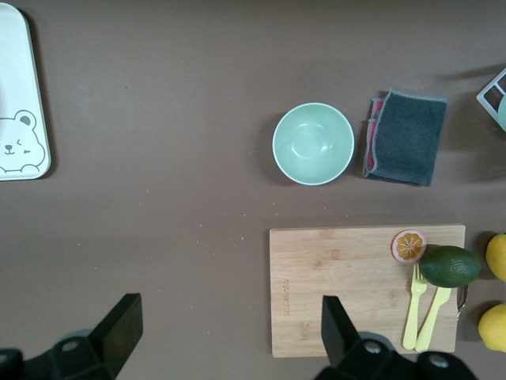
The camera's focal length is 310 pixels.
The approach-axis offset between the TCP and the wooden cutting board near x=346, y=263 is 34 centimeters.
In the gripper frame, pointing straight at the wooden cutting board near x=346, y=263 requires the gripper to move down.
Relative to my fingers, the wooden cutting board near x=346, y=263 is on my right.
